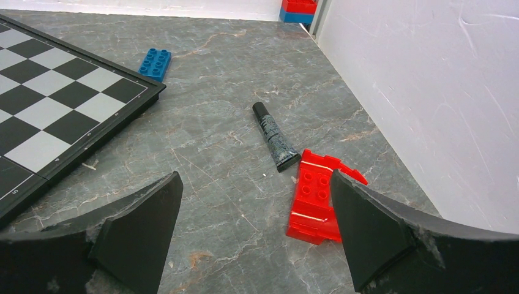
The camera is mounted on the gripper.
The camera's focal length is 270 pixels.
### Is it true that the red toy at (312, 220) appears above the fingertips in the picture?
no

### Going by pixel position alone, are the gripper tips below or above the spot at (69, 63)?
below

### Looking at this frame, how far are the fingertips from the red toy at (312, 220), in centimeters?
12

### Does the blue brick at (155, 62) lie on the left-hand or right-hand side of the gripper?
left

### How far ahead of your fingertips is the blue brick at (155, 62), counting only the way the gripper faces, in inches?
9

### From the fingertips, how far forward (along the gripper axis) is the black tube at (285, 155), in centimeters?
9

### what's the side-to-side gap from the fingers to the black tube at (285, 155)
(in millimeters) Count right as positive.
+31

